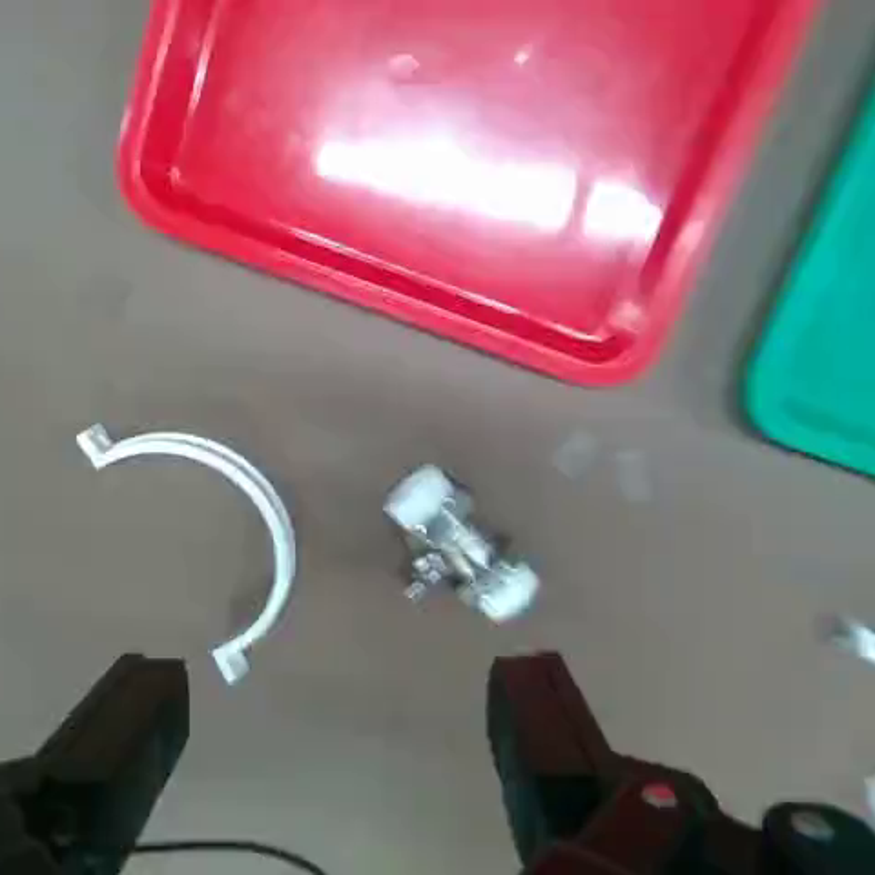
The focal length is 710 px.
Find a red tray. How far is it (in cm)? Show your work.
Pixel: (502, 174)
Edges: (124, 192), (731, 192)
Size in pixels = 731 - 124 = 607 px
Actual size: about 34.1 cm
Depth = focal length * actual size / size in pixels = 710 * 34.1 / 607 = 39.9 cm
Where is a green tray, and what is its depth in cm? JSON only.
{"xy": [859, 365], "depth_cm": 42.5}
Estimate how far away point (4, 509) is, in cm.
49.0
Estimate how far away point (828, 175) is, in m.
0.403
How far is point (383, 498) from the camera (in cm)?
46.8
